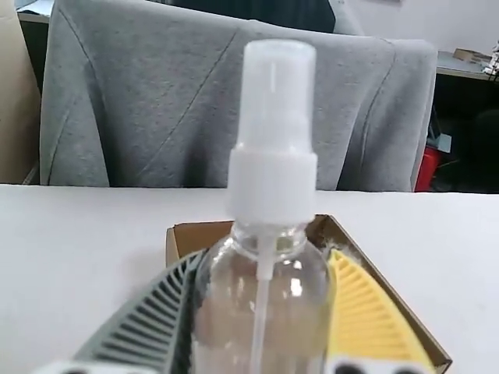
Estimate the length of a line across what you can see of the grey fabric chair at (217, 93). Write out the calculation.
Physical size ≈ 49.5 cm
Opposite edges: (43, 90), (432, 97)
Size in pixels = √((432 - 43)² + (97 - 90)²) = 389 px
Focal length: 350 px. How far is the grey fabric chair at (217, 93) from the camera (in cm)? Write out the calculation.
Distance = focal length × physical size / size in pixels = 350 × 49.5 / 389 = 44.5 cm
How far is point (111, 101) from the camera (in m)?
0.423
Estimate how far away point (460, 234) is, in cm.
45.5
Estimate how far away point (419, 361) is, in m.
0.075
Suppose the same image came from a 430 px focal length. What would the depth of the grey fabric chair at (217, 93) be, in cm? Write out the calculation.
Distance = focal length × physical size / size in pixels = 430 × 49.5 / 389 = 54.7 cm
